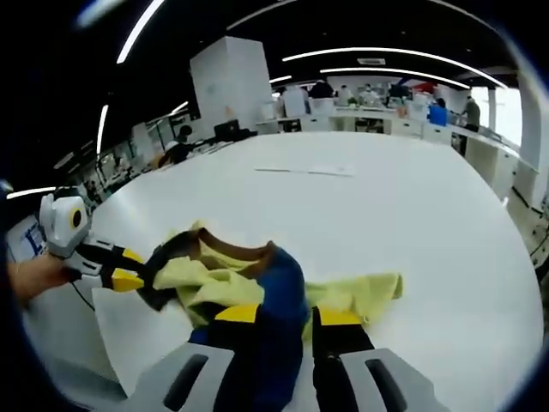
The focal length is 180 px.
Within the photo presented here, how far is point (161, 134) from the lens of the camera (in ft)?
13.755

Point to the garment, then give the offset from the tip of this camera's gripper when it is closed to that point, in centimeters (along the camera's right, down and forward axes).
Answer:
[214, 284], offset (-7.5, 0.2, 2.4)

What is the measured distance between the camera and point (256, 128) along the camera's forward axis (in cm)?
273.9

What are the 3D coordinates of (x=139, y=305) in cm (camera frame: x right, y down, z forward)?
(-22.1, 12.7, 19.1)

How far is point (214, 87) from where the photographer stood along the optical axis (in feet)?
7.755

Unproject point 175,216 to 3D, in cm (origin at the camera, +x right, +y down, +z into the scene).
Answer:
(-27.1, -1.3, 39.9)

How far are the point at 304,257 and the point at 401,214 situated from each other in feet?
0.601

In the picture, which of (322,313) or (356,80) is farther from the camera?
(356,80)

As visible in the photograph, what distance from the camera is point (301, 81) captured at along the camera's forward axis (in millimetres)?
4540

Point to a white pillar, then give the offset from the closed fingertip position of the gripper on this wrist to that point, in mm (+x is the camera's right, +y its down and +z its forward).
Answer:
(230, 90), offset (-881, -2192, 2180)

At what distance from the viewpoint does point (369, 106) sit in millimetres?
4213

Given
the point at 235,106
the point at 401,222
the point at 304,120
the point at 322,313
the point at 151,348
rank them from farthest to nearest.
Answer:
the point at 235,106, the point at 304,120, the point at 401,222, the point at 151,348, the point at 322,313

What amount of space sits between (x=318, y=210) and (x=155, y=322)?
12.18 inches

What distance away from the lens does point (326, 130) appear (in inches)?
83.61

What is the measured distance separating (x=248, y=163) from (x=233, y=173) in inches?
3.42

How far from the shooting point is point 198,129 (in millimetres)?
3018

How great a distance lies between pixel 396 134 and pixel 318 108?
1.066 m

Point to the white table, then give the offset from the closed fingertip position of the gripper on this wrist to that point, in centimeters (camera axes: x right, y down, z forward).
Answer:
(420, 215), offset (22.2, -6.5, 12.0)

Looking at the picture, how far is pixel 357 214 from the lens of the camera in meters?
0.284
